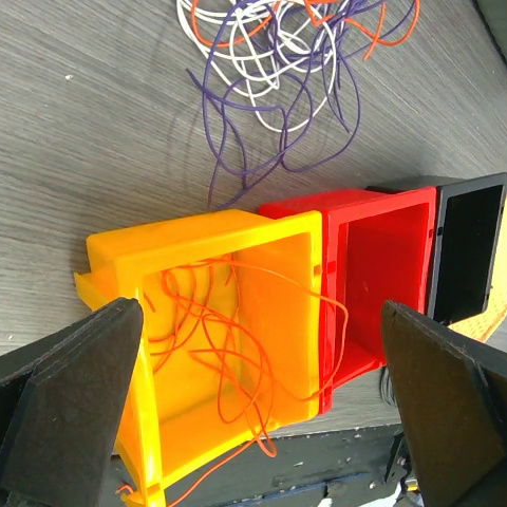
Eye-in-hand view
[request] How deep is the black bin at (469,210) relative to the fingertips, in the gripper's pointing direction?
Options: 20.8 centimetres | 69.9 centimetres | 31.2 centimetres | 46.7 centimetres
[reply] 20.8 centimetres
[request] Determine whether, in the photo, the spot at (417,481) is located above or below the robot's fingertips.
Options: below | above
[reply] below
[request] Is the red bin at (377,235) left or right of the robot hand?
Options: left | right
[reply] right
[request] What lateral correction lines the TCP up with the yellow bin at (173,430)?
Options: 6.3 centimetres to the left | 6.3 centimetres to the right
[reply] 6.3 centimetres to the left
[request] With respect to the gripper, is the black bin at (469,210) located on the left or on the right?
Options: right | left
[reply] right
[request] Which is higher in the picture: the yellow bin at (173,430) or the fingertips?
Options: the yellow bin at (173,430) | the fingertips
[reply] the fingertips
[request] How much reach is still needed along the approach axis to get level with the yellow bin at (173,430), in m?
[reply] 0.009 metres.
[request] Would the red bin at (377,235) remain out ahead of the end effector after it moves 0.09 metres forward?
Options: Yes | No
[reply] Yes
